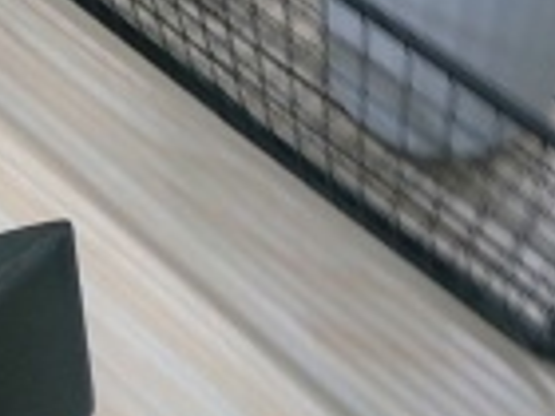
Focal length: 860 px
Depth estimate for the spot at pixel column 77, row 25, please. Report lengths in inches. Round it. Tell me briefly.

Maybe 13 inches.

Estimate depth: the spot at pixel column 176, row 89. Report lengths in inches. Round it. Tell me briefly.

Close to 12 inches.

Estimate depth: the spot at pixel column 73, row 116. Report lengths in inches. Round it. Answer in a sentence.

I'd say 12 inches.

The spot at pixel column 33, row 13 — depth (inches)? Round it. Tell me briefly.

Somewhere near 13 inches.

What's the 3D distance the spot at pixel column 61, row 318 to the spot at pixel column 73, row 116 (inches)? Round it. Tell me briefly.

Roughly 9 inches in a straight line.

